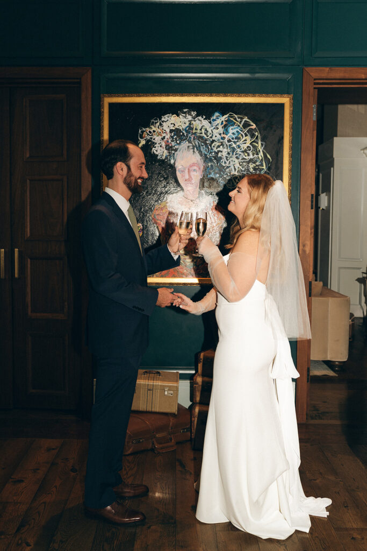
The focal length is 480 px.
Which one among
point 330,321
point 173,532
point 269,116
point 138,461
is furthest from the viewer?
point 330,321

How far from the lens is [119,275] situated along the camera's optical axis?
2277 mm

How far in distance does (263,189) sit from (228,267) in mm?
433

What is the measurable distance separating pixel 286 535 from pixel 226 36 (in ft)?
10.6

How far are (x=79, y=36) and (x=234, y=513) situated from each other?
331 centimetres

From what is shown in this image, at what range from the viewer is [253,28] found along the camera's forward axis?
3.52m

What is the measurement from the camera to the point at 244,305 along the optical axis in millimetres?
2344

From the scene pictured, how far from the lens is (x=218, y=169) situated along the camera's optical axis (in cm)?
361

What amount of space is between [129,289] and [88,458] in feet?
2.77

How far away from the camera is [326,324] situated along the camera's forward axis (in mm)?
5258

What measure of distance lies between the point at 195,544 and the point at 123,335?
101 cm

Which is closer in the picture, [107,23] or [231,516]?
[231,516]

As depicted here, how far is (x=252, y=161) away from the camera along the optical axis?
3.59 meters

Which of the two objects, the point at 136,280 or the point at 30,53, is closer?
the point at 136,280

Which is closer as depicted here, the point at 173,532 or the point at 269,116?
the point at 173,532

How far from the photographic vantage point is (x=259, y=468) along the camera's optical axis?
2268mm

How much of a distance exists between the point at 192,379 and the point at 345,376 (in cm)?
208

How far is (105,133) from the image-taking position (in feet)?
11.8

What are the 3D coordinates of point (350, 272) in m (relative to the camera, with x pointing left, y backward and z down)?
(-3.05, -8.83, -0.06)

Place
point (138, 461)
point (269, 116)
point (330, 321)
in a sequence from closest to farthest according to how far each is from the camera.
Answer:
point (138, 461) → point (269, 116) → point (330, 321)

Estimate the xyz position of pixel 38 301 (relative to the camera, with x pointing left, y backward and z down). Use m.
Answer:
(1.17, -3.89, 0.21)

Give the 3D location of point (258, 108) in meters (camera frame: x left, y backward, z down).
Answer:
(-0.56, -3.57, -1.24)

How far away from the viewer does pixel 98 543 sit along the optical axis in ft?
7.15
